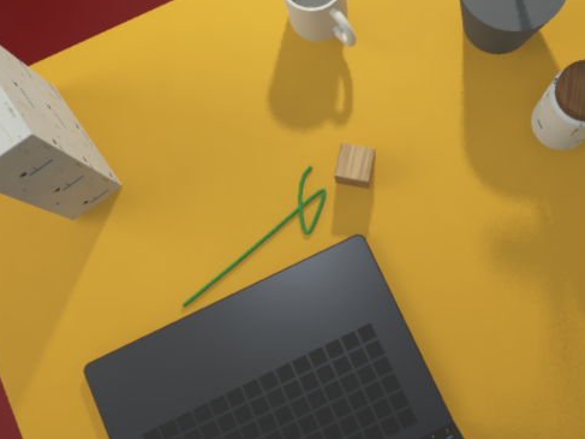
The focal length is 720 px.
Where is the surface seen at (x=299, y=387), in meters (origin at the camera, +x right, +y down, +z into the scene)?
(0.008, 0.175, 0.759)

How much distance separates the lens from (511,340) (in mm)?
752

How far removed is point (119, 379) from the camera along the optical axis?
784 millimetres

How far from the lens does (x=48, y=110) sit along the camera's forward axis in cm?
74.2

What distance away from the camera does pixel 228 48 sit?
2.764 ft

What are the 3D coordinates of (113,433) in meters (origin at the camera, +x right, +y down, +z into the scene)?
(-0.184, 0.222, 0.776)

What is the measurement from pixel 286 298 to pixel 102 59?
14.06 inches

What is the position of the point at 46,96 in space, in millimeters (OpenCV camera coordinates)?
(-257, -129, 776)

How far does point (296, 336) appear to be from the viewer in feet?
2.522

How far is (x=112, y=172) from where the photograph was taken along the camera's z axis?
827 millimetres

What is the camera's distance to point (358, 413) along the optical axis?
748 millimetres

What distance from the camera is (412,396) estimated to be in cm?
74.4

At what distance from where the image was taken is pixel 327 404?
2.473 ft
